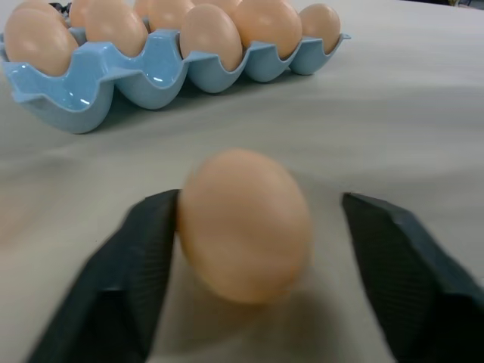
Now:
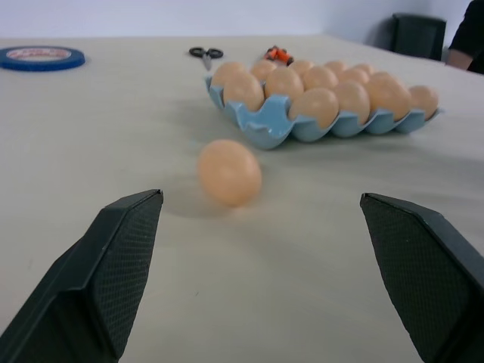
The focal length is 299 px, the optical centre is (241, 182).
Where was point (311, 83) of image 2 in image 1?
[159, 20]
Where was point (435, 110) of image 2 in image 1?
[339, 36]
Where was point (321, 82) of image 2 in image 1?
[171, 18]
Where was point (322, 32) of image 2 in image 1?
out of view
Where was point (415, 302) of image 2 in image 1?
on the gripper
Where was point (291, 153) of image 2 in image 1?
[127, 130]
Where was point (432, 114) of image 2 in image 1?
[336, 43]
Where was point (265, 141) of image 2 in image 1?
[63, 119]
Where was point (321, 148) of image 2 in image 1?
[178, 114]
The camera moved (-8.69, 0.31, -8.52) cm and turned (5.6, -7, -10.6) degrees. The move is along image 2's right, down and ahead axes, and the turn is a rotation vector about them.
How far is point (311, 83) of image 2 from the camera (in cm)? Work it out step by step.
Match in image 1: (159, 20)
Lens distortion: small
With the camera's turn undone = (159, 20) rotated by (-5.6, 7, 10.6) degrees = (226, 50)
Disparity in x = 226 - 311 = -85 px
Pixels from centre = 226 - 241 = -15 px
Depth = (focal length * move right - pixels from centre * move ahead) / disparity = (299 * (-8.69) - (-15) * (-8.52)) / (-85) = (-2598.31 - 127.8) / (-85) = -2726.11 / (-85) = 32.1 cm
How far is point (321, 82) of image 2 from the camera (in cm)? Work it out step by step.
Match in image 1: (171, 18)
Lens distortion: small
With the camera's turn undone = (171, 18) rotated by (-5.6, 7, 10.6) degrees = (237, 50)
Disparity in x = 237 - 321 = -84 px
Pixels from centre = 237 - 241 = -4 px
Depth = (focal length * move right - pixels from centre * move ahead) / disparity = (299 * (-8.69) - (-4) * (-8.52)) / (-84) = (-2598.31 - 34.08) / (-84) = -2632.39 / (-84) = 31.3 cm
